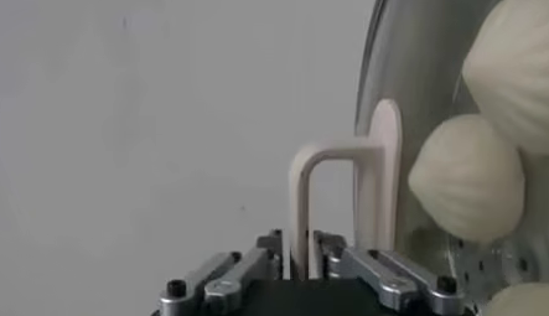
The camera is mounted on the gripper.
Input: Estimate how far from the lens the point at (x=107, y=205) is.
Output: ~52.4cm
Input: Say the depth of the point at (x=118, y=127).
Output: ~50.8cm
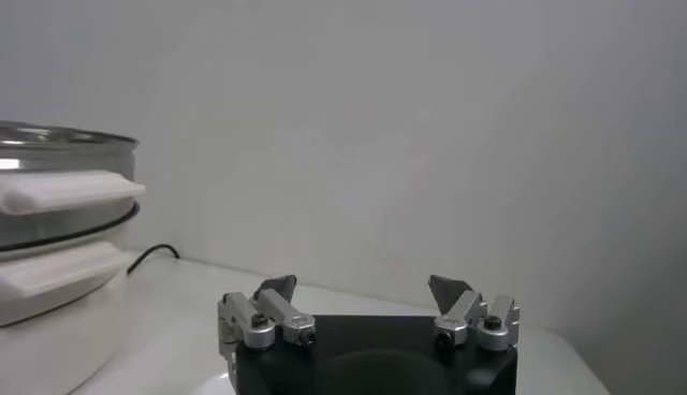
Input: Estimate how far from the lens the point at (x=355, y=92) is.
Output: ~55.6cm
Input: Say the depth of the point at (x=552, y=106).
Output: ~51.3cm
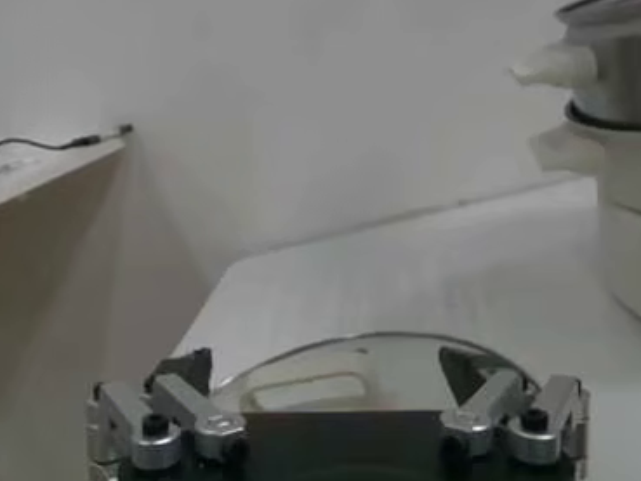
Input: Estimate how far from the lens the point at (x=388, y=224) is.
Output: ~76.9cm
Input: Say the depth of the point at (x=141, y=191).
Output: ~78.6cm
